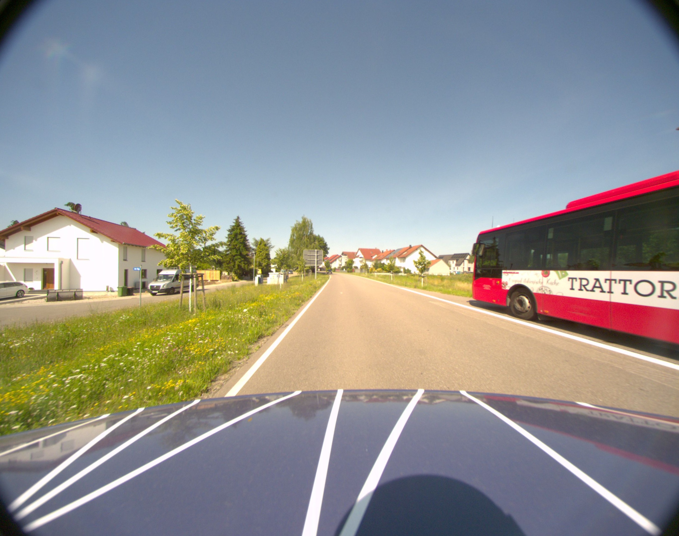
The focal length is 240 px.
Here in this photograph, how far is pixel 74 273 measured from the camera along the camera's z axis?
2401cm

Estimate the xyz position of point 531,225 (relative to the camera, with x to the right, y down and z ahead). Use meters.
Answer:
(5.38, -1.26, 6.71)

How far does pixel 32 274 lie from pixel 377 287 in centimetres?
3346

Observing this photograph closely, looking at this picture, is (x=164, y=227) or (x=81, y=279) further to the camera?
(x=81, y=279)

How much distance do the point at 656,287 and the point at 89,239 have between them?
3720cm

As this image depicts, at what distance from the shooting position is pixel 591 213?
5175 millimetres

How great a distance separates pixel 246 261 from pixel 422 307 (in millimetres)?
47659

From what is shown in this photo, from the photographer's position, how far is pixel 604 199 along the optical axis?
16.5 ft

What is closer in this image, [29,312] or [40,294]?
[29,312]

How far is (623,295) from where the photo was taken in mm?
4475

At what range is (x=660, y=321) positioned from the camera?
13.0 feet

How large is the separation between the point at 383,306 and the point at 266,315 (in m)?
4.98

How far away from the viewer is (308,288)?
62.8 ft

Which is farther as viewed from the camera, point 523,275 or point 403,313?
point 403,313

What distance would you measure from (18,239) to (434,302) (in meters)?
37.7

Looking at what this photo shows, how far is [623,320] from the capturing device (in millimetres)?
4440

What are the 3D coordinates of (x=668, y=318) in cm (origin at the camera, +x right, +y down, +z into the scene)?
(529, 77, 385)

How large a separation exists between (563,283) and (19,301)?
34.1 m

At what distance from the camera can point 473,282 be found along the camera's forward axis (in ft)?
30.8

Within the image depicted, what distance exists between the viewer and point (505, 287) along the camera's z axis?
24.9 feet

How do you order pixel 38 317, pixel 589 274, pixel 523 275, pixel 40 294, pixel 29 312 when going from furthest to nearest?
pixel 40 294
pixel 29 312
pixel 38 317
pixel 523 275
pixel 589 274

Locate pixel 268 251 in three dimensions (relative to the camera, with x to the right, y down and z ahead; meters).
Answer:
(-21.05, -5.54, 69.62)

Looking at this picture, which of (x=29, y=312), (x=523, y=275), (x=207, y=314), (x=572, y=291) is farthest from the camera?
(x=29, y=312)
